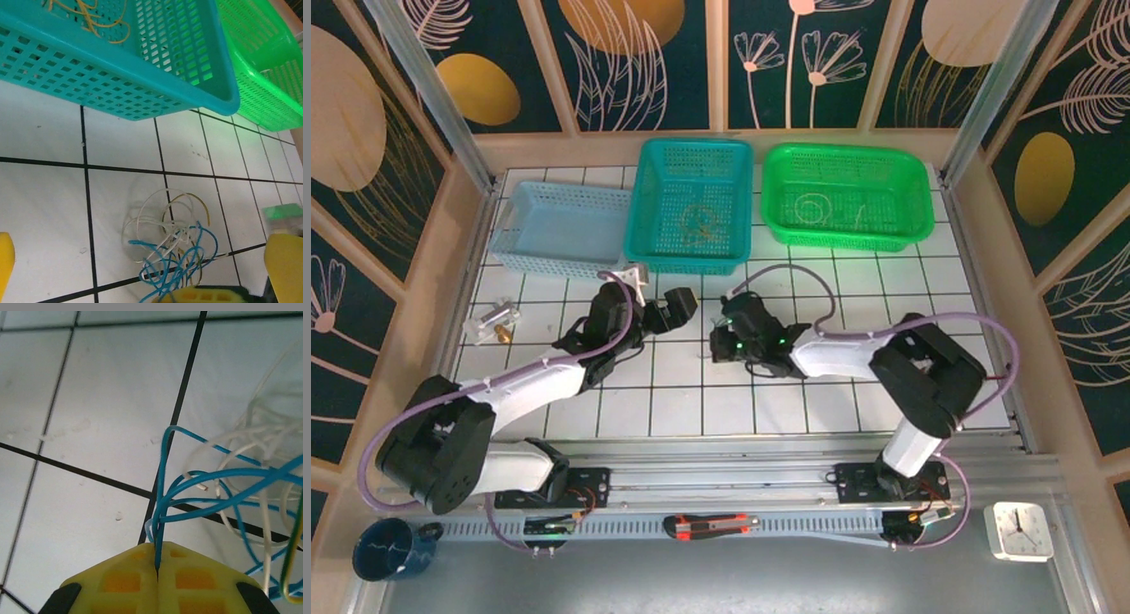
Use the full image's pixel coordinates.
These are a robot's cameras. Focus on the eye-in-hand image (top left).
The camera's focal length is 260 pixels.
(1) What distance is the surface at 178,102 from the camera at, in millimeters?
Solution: Approximately 219 mm.
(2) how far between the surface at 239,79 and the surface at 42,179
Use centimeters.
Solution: Approximately 28.7 cm.
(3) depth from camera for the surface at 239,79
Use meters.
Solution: Approximately 0.354 m.
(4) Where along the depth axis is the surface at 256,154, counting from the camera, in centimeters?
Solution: Approximately 48.2 cm.
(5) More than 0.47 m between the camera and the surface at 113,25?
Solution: No.
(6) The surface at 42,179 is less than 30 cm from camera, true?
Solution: Yes.
